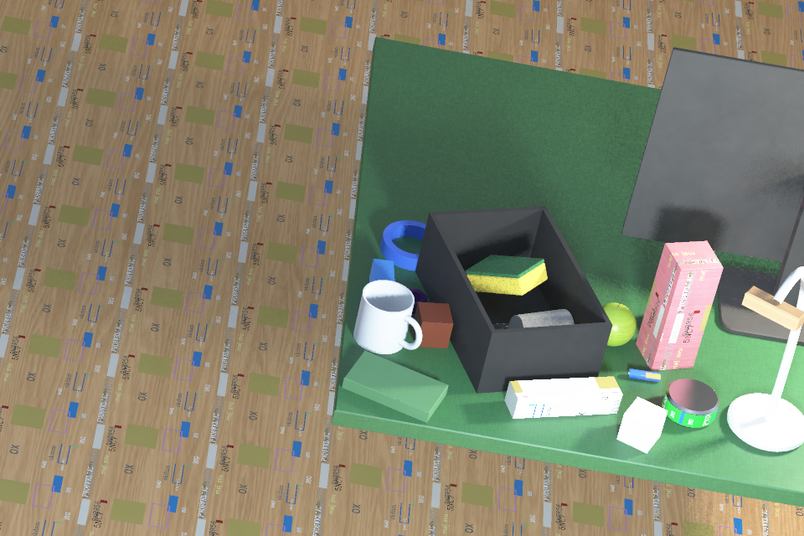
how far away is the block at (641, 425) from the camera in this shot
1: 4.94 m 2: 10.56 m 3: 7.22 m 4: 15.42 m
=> 1
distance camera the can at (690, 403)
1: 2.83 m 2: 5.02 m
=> 2
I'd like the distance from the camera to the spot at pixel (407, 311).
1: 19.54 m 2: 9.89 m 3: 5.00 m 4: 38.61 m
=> 3
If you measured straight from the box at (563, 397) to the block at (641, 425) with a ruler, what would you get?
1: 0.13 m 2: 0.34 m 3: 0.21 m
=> 1
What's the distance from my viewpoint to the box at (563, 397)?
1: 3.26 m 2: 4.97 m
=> 2
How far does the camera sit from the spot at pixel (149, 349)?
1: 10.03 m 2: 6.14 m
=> 2
